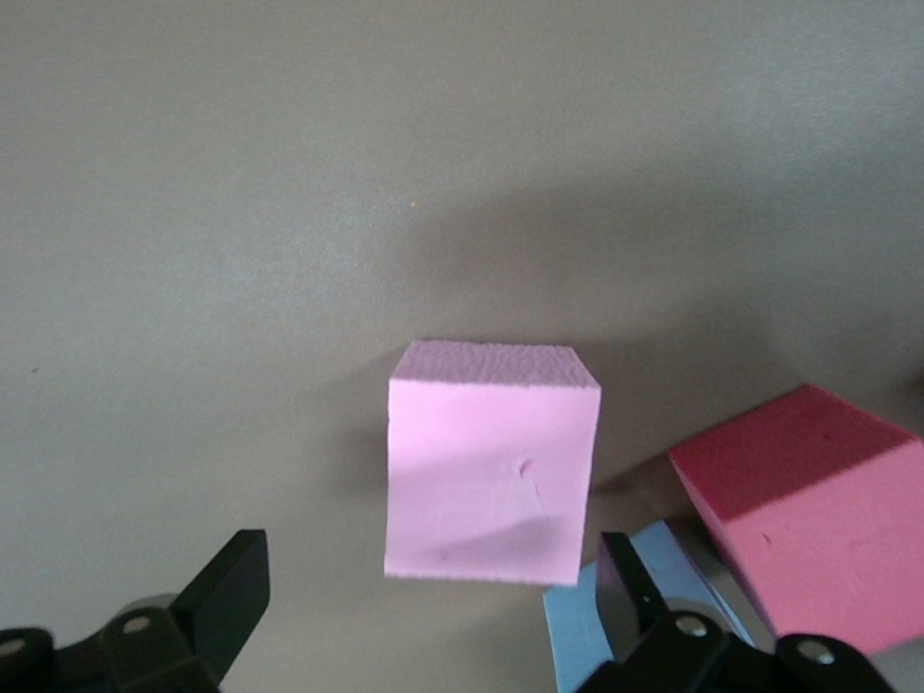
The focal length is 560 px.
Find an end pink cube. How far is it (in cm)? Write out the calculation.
Location: (491, 465)
Edge pixels: (387, 456), (590, 468)
Apparent size = √((590 - 387)² + (468 - 456)²) = 203 px
Physical size ≈ 5.8 cm
Depth = focal length × physical size / apparent size = 560 × 5.8 / 203 = 16.0 cm
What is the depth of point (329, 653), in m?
0.24
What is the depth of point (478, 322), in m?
0.21
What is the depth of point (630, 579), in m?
0.12
